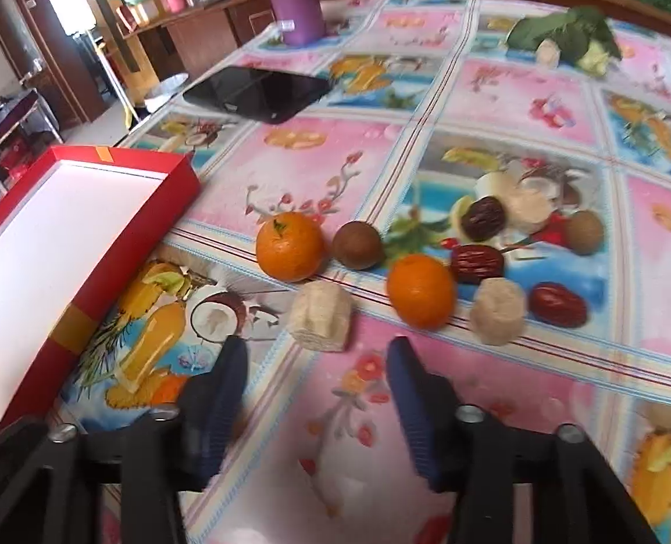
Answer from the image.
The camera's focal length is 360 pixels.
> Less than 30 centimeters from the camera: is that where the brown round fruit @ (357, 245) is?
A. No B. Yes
B
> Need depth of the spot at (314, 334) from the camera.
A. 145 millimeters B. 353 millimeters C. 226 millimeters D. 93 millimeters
A
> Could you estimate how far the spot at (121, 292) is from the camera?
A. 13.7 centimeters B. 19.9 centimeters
B
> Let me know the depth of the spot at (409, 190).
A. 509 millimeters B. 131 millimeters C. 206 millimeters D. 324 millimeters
C
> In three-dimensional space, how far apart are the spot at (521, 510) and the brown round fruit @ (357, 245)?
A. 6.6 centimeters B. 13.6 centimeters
B
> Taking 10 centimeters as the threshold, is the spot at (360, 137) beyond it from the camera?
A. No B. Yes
B
